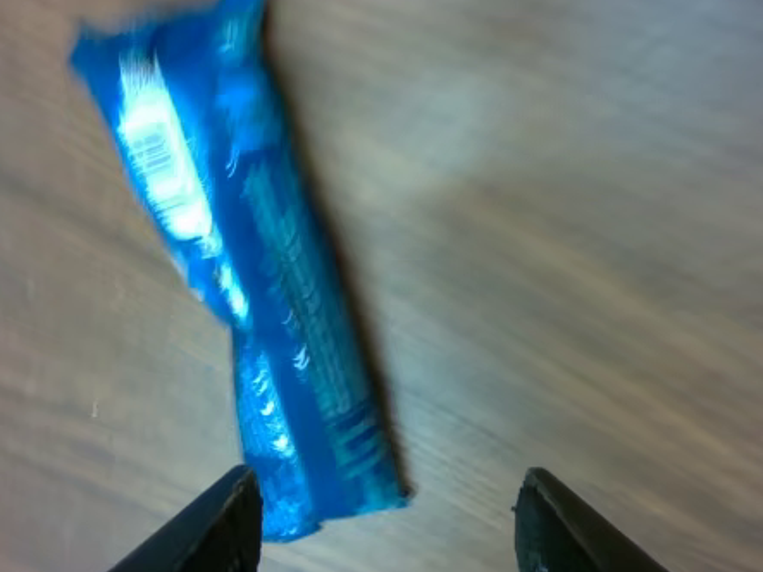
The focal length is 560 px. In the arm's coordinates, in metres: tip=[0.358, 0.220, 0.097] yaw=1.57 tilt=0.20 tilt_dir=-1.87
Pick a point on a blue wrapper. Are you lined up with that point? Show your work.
Blue wrapper: at (174, 73)
Going straight down, the gripper lands at: (447, 284)
Offset right in the image ≈ -0.082 m
Offset up in the image ≈ 0.068 m
Image right, in the arm's axes = (cos(yaw), sin(yaw)) = (cos(1.57), sin(1.57)) = (0.001, 1.000)
Image up, in the arm's axes = (-sin(yaw), cos(yaw)) = (-1.000, 0.001)
Move = offset right × image right + offset up × image up = -0.082 × (0.001, 1.000) + 0.068 × (-1.000, 0.001) = (-0.068, -0.082) m
New position = tip + move = (0.358, 0.220) + (-0.068, -0.082) = (0.290, 0.138) m
Distance to move = √((-0.068)² + (-0.082)²) = 0.107 m
Lined up (within 0.02 m)? 0.107 ≥ 0.02, so no
